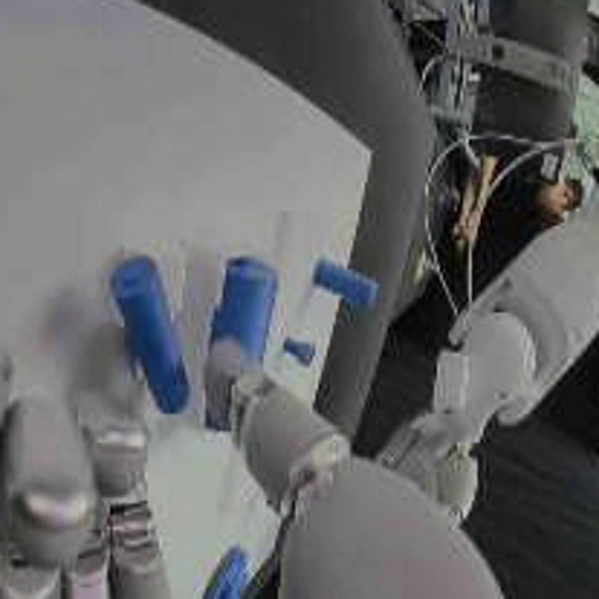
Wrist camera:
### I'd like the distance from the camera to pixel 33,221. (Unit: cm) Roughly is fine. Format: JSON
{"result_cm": 9}

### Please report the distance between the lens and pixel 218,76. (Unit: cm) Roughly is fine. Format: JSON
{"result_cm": 15}

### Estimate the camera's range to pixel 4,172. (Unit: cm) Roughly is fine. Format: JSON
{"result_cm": 8}

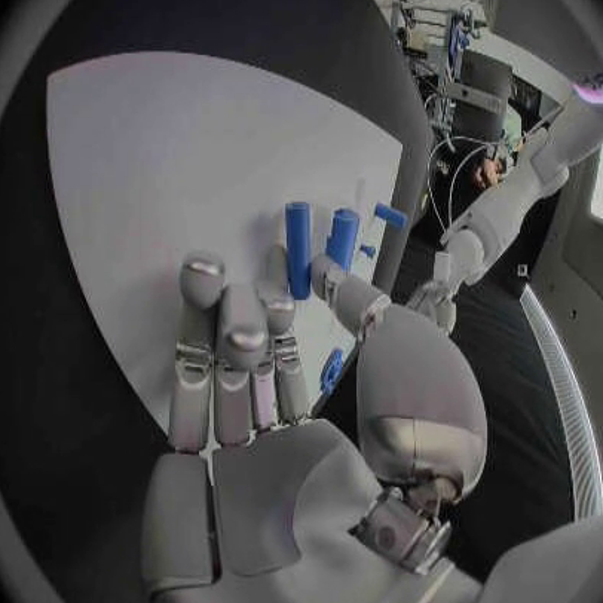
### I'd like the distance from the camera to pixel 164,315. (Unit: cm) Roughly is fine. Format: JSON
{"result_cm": 9}

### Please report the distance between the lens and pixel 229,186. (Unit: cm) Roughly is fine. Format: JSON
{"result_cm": 10}

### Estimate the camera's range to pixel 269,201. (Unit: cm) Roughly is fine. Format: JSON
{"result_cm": 12}

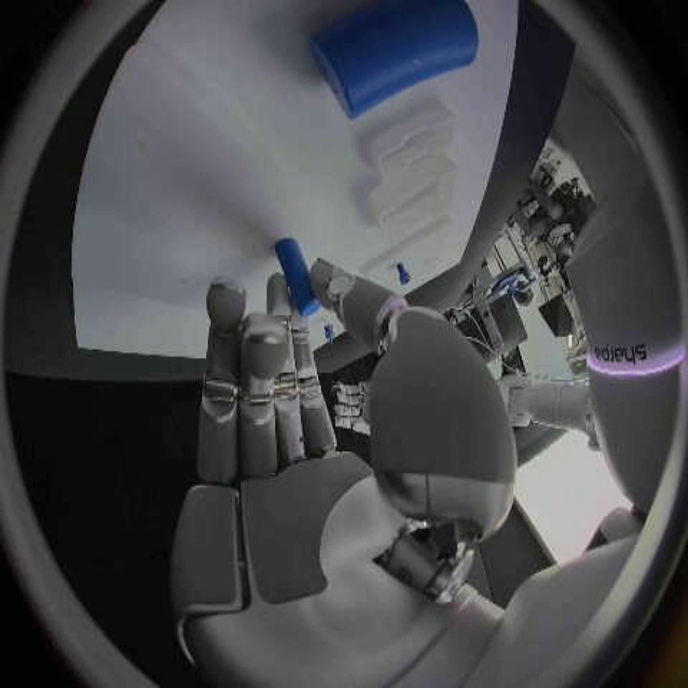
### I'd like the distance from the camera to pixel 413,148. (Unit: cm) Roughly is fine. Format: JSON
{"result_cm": 10}

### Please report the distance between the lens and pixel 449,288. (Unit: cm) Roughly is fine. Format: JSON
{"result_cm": 43}

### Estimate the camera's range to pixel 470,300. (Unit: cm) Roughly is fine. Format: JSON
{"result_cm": 110}

